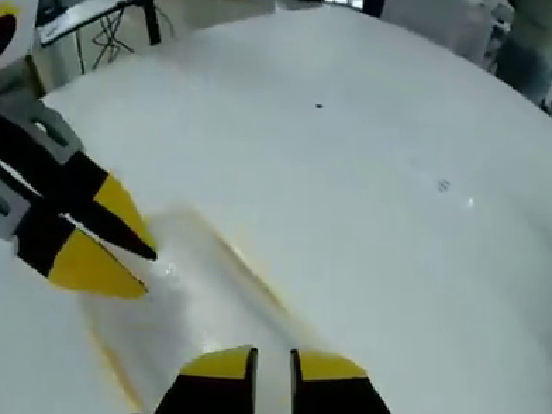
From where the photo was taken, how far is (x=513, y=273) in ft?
0.82

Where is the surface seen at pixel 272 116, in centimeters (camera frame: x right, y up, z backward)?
(-0.4, 12.8, -40.9)

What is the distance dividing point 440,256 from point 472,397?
145mm

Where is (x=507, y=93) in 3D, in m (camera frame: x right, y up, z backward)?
(0.596, 0.297, -0.556)

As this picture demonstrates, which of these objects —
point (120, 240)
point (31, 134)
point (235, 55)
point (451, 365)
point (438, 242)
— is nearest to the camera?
point (31, 134)

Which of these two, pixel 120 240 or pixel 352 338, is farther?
pixel 352 338

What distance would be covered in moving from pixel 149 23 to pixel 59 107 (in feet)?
1.51

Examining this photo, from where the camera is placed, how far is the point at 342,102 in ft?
1.44

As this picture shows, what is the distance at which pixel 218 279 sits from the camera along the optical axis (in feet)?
0.83

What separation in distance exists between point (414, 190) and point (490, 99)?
43.6 centimetres

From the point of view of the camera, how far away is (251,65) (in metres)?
0.52

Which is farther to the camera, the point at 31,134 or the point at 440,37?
the point at 440,37

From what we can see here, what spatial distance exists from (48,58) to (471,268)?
97.60 inches

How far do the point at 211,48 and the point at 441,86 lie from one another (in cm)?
50.0

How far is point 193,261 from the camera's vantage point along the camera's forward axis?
0.26m

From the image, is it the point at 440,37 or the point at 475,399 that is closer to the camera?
the point at 475,399

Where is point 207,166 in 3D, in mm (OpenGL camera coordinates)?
(-80, 47, -342)

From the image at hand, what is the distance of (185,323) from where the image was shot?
0.23 meters

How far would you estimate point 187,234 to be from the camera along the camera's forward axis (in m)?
0.28

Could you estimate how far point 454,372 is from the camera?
19.4 cm

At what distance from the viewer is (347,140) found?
37.7 centimetres

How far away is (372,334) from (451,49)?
1195 mm

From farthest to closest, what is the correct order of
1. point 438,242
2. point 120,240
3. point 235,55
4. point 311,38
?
point 311,38
point 235,55
point 438,242
point 120,240
